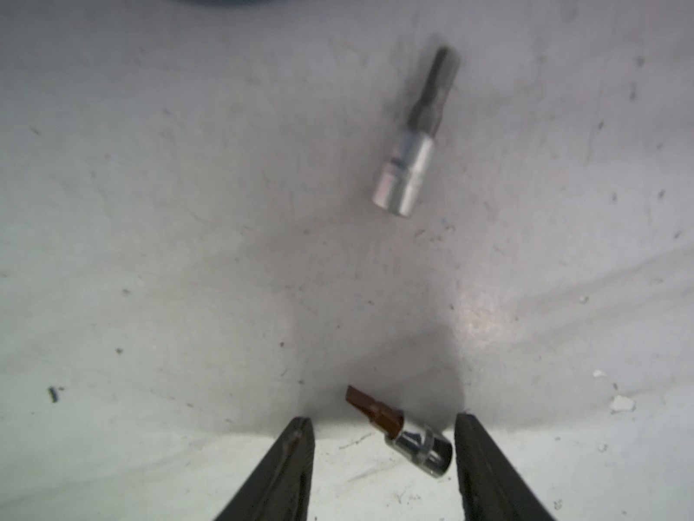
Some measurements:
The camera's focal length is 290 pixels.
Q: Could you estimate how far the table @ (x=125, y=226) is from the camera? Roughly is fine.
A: approx. 3 inches
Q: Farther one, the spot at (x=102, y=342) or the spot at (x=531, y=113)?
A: the spot at (x=102, y=342)
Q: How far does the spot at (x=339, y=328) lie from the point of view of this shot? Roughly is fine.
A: approx. 3 inches
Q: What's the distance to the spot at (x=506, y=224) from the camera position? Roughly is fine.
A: approx. 3 inches
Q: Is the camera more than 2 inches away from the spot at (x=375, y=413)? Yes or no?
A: yes
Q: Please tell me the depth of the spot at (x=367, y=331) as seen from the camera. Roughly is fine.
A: approx. 3 inches
